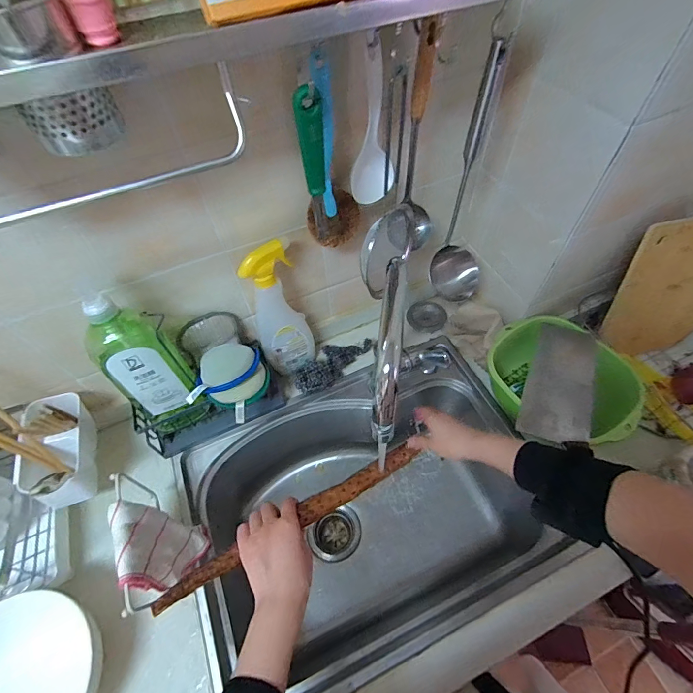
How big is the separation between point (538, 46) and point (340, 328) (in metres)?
0.519

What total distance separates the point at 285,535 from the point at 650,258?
660 millimetres

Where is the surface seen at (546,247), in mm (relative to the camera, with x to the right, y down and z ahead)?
(311, -154, 574)

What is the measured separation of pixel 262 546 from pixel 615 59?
0.644 meters

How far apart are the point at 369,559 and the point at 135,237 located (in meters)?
0.693

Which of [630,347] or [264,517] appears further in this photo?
[630,347]

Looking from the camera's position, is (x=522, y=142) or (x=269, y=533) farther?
(x=522, y=142)

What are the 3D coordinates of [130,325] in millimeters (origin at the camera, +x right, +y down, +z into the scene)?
(-293, -28, 502)

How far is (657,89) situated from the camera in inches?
14.56

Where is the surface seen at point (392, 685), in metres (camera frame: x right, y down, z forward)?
(0.060, 0.446, 0.486)

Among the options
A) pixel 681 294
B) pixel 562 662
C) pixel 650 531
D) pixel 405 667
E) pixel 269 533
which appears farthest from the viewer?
pixel 562 662

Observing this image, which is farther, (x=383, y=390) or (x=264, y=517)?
(x=264, y=517)

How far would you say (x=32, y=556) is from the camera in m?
0.501

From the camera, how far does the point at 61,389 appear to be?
0.598m

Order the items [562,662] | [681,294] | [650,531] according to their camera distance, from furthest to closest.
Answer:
[562,662], [681,294], [650,531]

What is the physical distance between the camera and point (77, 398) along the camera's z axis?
58.2 cm

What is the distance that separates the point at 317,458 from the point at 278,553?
0.436 m

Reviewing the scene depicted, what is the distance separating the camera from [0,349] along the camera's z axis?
0.518m

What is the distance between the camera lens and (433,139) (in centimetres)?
55.0

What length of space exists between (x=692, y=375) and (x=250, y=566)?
0.812 m

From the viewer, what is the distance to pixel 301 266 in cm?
62.1

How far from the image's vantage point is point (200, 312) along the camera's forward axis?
60.5 cm

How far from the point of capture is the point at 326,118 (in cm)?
41.9
